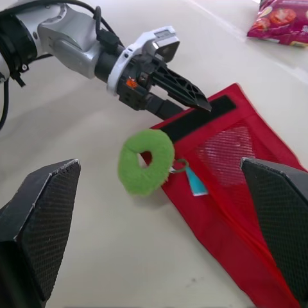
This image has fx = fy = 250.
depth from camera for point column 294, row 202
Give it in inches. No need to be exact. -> Around 3 inches
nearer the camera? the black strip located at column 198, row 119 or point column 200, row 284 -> Point column 200, row 284
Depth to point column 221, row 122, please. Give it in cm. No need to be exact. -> Around 34 centimeters
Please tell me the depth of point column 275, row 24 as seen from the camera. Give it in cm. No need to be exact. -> Around 55 centimeters
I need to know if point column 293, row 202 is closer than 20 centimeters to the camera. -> Yes
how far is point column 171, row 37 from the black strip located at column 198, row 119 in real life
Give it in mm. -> Around 111 millimeters
